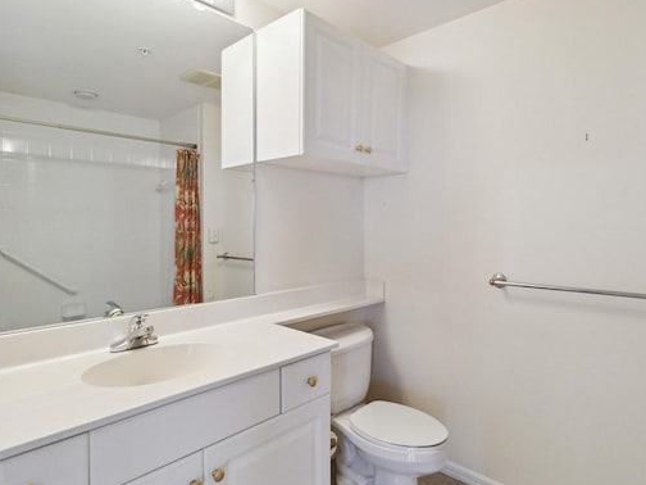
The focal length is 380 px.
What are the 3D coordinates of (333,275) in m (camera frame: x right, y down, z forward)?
(0.07, 0.18, 2.14)

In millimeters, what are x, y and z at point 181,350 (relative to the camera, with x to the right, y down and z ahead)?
(-496, 384, 1383)

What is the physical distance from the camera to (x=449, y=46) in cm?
187

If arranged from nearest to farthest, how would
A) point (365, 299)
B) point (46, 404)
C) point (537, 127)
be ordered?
point (46, 404)
point (537, 127)
point (365, 299)

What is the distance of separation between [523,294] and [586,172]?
1.88 ft

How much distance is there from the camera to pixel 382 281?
7.23 ft

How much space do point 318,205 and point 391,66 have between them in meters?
0.82

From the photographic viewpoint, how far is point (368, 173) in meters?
2.13

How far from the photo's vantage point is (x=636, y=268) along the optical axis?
4.42 ft

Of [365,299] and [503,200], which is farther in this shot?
[365,299]

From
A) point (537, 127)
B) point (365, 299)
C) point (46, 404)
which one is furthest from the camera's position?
point (365, 299)

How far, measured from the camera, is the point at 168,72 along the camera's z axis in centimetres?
157

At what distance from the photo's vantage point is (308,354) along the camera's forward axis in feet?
4.22

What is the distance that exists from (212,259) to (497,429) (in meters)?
1.54

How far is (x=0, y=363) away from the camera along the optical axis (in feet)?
3.86

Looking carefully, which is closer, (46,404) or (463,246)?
(46,404)

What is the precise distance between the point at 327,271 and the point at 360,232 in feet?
1.14

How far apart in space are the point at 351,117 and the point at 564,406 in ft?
5.13

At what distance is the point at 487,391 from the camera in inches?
69.4

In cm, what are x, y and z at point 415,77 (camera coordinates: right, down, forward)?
(51, -90, 200)

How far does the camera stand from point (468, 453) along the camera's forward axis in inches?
72.4

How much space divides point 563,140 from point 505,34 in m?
0.58

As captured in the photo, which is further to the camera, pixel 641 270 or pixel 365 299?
pixel 365 299
